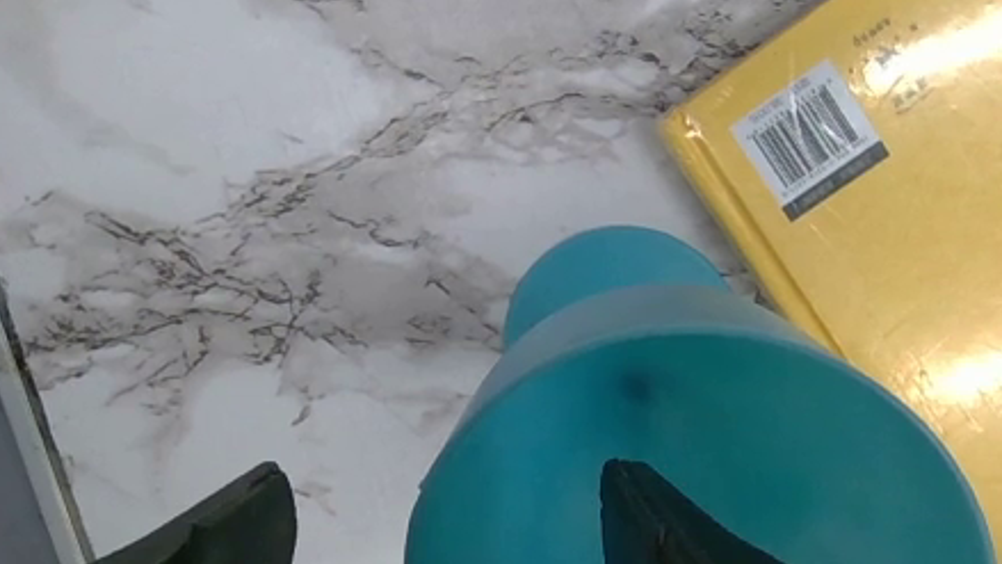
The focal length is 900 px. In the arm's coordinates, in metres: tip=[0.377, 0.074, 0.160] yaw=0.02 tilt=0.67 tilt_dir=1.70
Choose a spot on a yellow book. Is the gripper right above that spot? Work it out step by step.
Yellow book: at (955, 170)
Spot straight below the gripper: (446, 481)
Error right in the image ≈ 0.130 m
Error up in the image ≈ 0.051 m
Image right, in the arm's axes = (cos(yaw), sin(yaw)) = (cos(0.02), sin(0.02)) = (1.000, 0.020)
Image up, in the arm's axes = (-sin(yaw), cos(yaw)) = (-0.020, 1.000)
Move = error right · image right + error up · image up = 0.130 · (1.000, 0.020) + 0.051 · (-0.020, 1.000) = (0.129, 0.054) m
Target = tip + move = (0.377, 0.074) + (0.129, 0.054) = (0.506, 0.128) m
Distance to move = √(0.129² + 0.054²) = 0.140 m
Lined up (within 0.02 m)? 0.140 ≥ 0.02, so no
